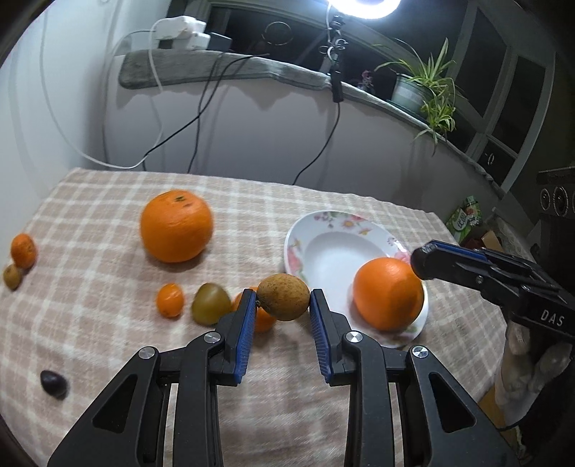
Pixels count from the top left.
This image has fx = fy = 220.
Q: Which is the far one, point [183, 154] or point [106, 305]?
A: Point [183, 154].
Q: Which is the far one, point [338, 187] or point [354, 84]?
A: Point [354, 84].
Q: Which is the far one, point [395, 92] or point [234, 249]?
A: Point [395, 92].
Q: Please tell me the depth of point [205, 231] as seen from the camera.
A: 194 mm.
